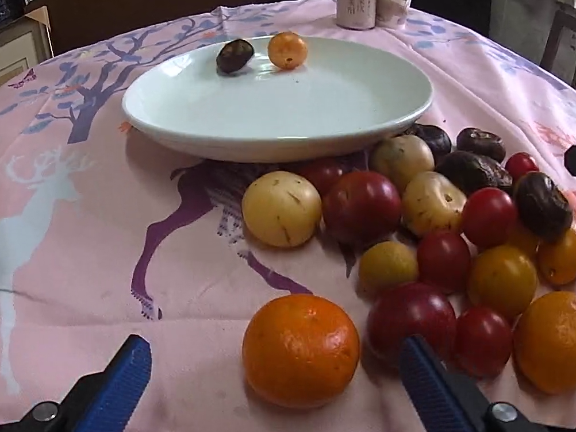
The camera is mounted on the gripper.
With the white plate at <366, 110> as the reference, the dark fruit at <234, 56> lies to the left in the picture.
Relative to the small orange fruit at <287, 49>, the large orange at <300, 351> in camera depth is closer.
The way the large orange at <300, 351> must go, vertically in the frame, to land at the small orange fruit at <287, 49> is up.
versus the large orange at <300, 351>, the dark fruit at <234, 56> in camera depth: farther
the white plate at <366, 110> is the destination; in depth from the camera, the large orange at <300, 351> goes farther
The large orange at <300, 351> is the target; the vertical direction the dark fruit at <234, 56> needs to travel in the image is down.
